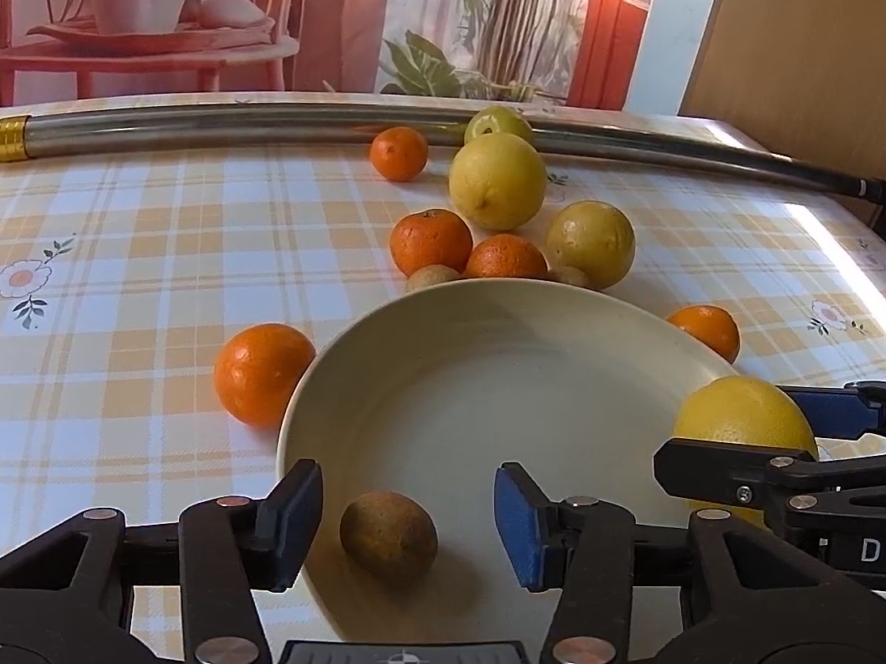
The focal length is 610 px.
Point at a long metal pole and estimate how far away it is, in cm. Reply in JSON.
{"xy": [153, 128], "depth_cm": 35.9}
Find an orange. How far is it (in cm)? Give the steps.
Position in the image: (261, 365)
Edge pixels: (235, 416), (282, 324)
Size in the image = sqrt((282 - 235)^2 + (416 - 324)^2) = 103 px
Real size: about 3.6 cm
Distance from the camera = focal length * real size / size in the image = 610 * 3.6 / 103 = 21.3 cm
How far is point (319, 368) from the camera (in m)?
0.201
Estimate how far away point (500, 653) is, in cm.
6.1
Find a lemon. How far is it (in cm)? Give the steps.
Position in the image: (499, 176)
Edge pixels: (449, 182), (546, 182)
Size in the image = 546 - 449 = 97 px
Real size: about 5.3 cm
Distance from the camera = focal length * real size / size in the image = 610 * 5.3 / 97 = 33.3 cm
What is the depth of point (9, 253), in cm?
26.7
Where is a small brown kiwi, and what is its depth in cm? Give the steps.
Position in the image: (386, 530)
Edge pixels: (348, 505), (431, 565)
Size in the image = sqrt((431 - 348)^2 + (565 - 505)^2) = 102 px
Real size: about 2.9 cm
Distance from the camera = focal length * real size / size in the image = 610 * 2.9 / 102 = 17.3 cm
